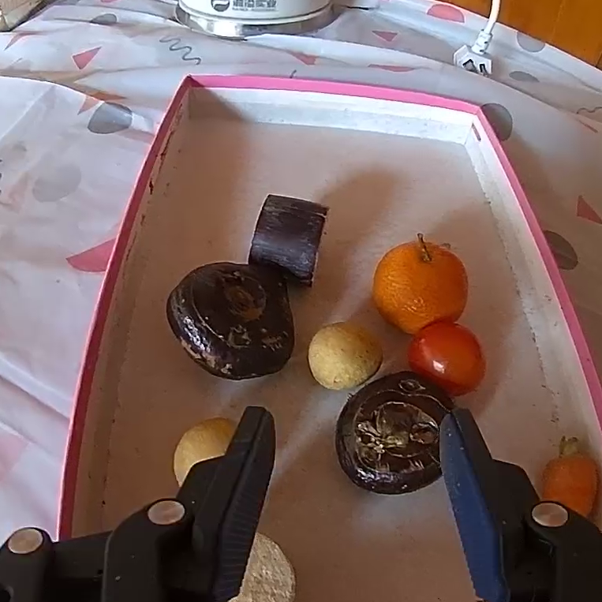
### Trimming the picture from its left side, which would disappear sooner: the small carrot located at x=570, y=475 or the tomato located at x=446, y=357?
the tomato

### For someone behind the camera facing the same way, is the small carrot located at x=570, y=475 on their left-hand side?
no

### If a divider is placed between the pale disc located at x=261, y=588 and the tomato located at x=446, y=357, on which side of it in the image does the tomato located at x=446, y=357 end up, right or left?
right

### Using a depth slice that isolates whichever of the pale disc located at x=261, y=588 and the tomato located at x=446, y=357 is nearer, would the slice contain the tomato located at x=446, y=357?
no

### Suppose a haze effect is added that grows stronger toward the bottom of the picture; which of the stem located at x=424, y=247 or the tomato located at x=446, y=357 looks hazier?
the tomato

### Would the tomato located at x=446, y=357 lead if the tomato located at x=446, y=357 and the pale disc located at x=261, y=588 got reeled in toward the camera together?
no

